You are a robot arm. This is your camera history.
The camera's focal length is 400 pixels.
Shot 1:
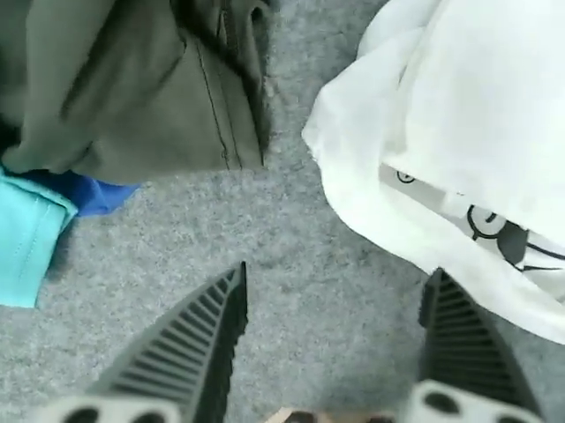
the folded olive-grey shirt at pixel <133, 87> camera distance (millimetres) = 150
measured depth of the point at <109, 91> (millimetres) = 143
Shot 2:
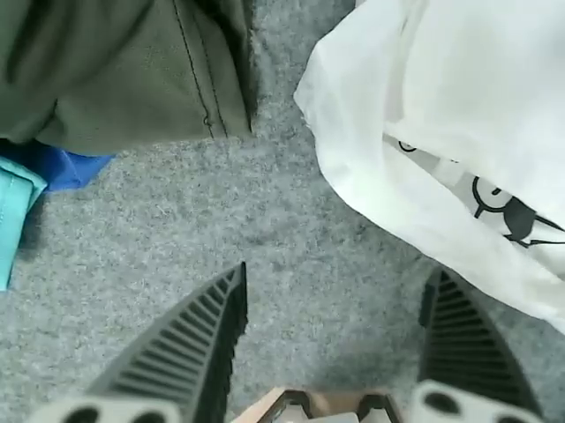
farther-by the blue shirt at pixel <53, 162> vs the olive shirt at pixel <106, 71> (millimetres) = 28
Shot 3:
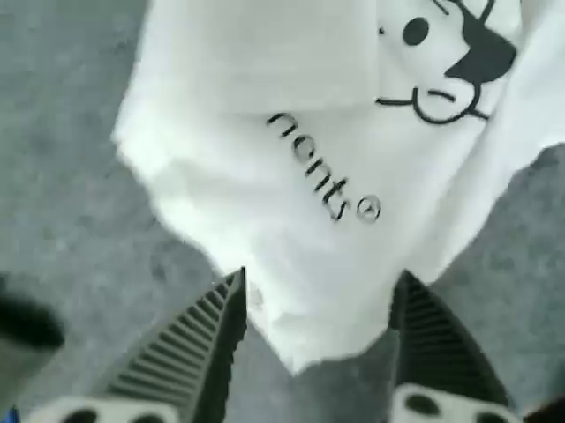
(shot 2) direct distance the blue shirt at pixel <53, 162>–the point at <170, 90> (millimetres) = 61
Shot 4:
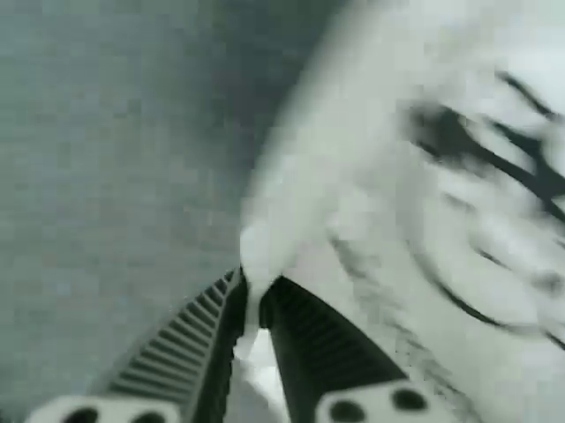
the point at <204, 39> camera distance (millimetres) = 154
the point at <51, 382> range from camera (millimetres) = 207
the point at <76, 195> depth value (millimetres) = 175
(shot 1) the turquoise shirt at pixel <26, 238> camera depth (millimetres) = 178
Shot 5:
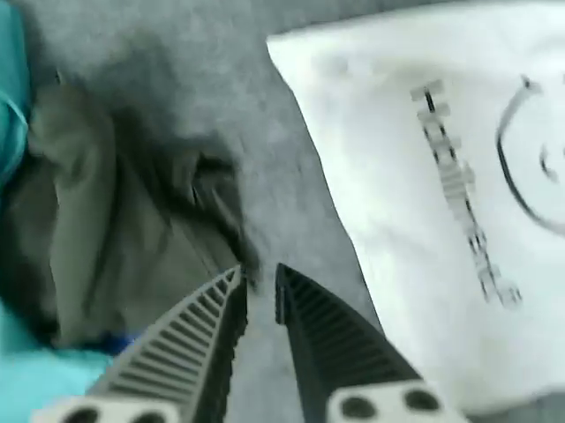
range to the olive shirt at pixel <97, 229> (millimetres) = 204
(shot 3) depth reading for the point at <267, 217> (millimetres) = 164
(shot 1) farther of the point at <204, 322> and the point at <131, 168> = point at <131, 168>
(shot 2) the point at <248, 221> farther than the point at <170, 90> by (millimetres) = 43
